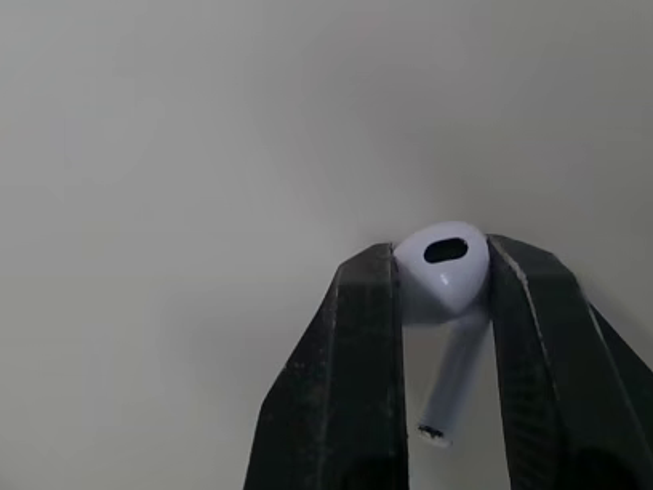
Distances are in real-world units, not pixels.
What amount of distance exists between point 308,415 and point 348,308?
1.5 cm

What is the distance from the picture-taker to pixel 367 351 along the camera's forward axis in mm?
70

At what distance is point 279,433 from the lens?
66mm

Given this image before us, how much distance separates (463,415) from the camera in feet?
0.342

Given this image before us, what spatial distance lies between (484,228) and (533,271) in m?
0.028

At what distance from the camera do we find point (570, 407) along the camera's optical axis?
6.2 centimetres

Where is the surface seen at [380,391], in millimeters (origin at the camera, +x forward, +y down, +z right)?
(66, 15, 6)

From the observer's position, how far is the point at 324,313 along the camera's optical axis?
78 mm

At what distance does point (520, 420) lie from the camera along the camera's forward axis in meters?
0.072

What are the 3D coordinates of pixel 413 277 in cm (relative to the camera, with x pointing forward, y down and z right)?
(9.1, 0.5, 1.3)

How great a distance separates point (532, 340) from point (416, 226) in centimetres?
4.1

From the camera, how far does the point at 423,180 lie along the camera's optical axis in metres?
0.107

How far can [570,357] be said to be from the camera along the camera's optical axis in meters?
0.066

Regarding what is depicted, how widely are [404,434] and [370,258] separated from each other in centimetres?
3.0

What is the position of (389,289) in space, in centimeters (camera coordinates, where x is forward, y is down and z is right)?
(7.9, 0.6, 0.8)

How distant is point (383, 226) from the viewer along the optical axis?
0.109 metres
